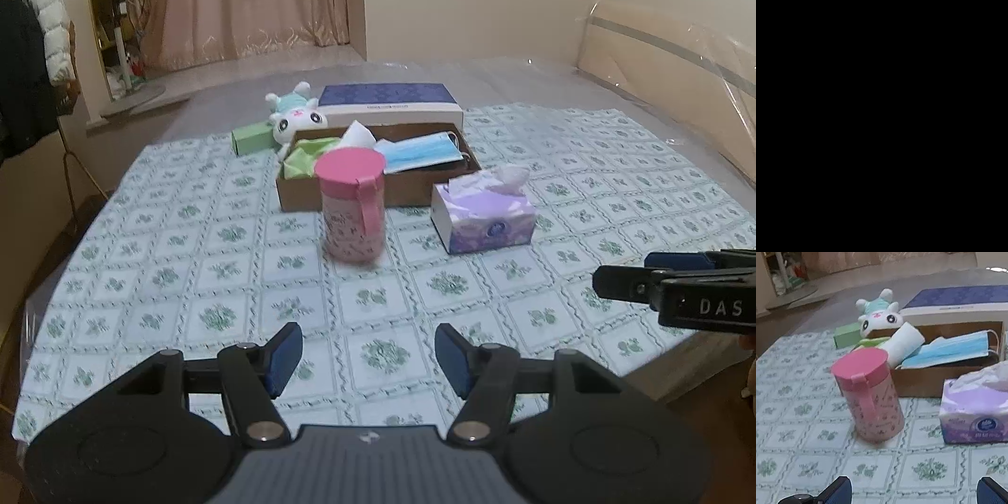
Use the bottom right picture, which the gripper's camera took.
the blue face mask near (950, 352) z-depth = 587 mm
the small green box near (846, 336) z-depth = 857 mm
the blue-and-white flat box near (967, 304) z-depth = 798 mm
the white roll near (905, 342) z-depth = 617 mm
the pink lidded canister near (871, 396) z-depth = 452 mm
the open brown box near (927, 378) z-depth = 549 mm
